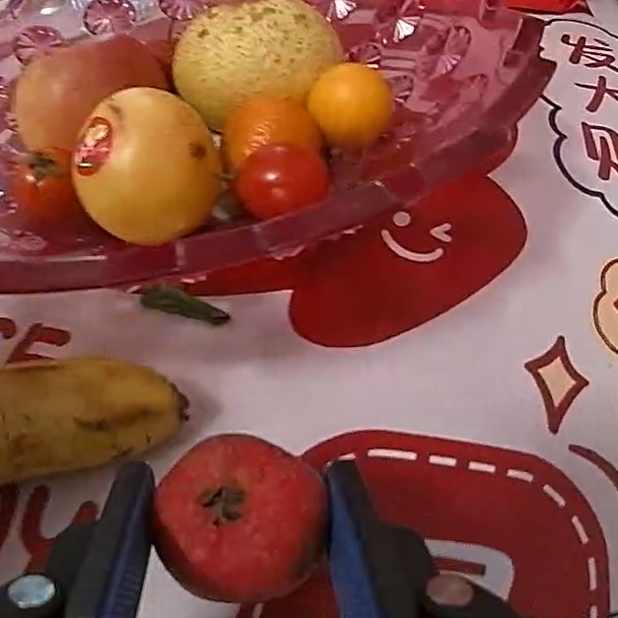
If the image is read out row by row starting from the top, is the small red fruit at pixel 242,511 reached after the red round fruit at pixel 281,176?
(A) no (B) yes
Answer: (B) yes
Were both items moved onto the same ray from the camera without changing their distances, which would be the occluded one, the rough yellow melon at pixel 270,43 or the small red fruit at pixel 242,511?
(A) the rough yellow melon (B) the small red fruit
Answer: (A) the rough yellow melon
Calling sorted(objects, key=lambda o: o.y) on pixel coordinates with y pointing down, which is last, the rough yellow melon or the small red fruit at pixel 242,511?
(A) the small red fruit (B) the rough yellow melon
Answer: (A) the small red fruit
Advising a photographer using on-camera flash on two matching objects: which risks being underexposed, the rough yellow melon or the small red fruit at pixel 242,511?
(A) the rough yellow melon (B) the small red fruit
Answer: (A) the rough yellow melon
